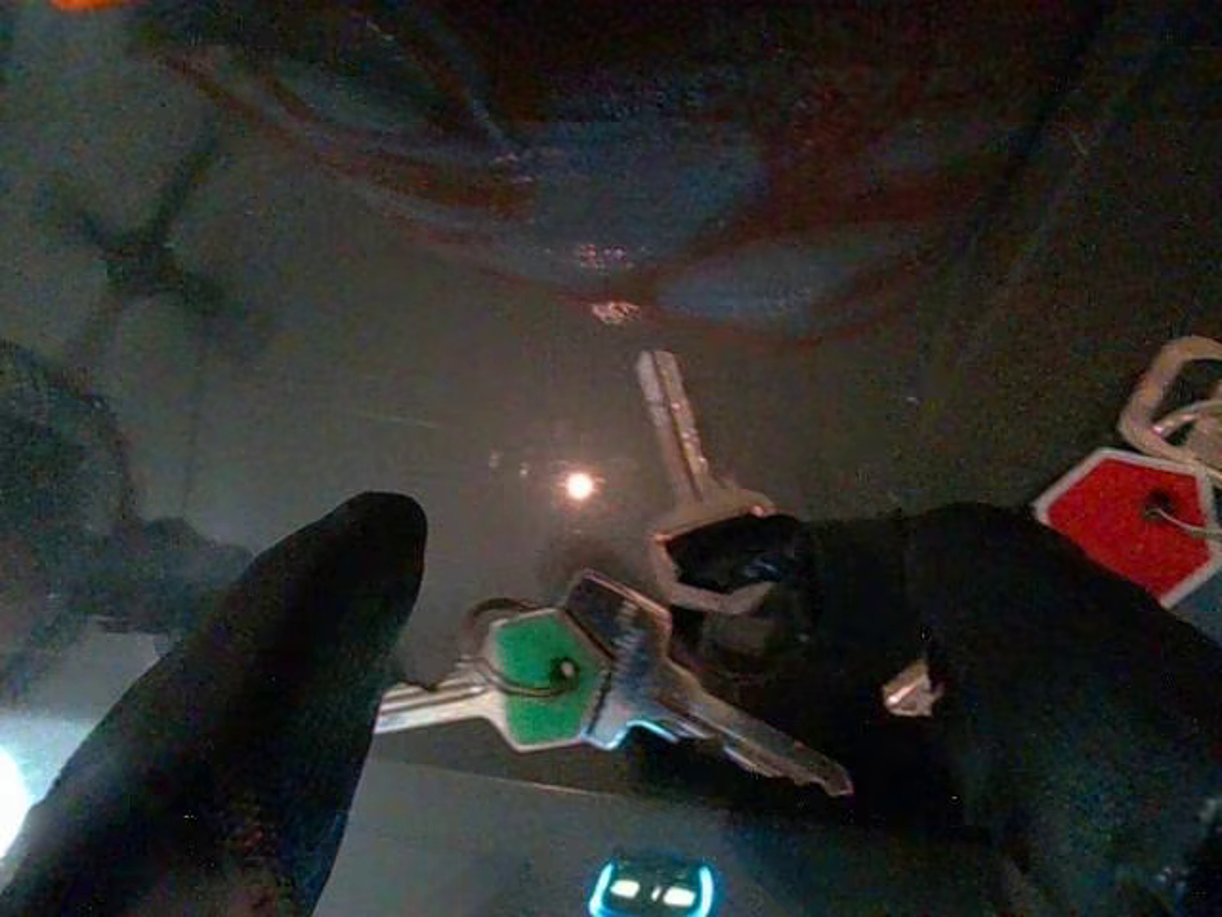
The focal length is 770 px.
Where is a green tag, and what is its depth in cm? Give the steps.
Pixel: (537, 644)
Endpoints: (538, 612), (565, 743)
Size in the image = sqrt((565 - 538)**2 + (743 - 612)**2) = 134 px
Physical size ~ 2.0 cm
Depth = focal length * physical size / size in the image = 770 * 2.0 / 134 = 11.5 cm
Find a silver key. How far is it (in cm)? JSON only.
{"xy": [707, 501], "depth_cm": 12.5}
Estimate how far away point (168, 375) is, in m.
0.163
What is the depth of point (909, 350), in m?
0.133
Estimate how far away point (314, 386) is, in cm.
15.7
